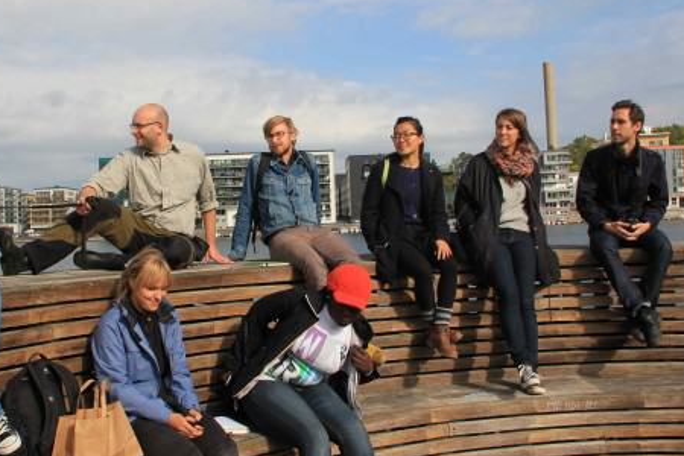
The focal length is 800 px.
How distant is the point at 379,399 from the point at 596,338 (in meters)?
1.96

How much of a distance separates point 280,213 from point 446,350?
65.1 inches

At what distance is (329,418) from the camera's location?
191 inches

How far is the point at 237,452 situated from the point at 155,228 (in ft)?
7.04

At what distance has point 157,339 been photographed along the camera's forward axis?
4.60 metres

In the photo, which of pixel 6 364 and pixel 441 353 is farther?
pixel 441 353

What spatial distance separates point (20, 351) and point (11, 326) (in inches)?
6.3

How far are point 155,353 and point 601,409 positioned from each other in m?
3.37

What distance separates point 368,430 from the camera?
18.2ft

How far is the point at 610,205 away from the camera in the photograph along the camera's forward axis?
22.4ft

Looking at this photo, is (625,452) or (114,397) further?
(625,452)

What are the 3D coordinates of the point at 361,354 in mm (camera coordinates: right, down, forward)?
(119, 813, 5200)

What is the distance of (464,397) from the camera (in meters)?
6.10

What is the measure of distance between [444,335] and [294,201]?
1547 mm

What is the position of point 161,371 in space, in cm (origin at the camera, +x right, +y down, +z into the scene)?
(-104, 83, 462)

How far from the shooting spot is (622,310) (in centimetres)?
672

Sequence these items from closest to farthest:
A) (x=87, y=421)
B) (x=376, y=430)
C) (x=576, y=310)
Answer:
(x=87, y=421)
(x=376, y=430)
(x=576, y=310)

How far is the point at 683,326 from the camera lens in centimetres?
674

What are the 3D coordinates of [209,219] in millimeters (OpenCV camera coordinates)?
(-1119, -70, 6702)

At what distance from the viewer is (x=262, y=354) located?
4.90 m

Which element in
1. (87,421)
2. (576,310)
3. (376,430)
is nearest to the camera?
(87,421)

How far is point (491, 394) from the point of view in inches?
243

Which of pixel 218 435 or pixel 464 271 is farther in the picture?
pixel 464 271
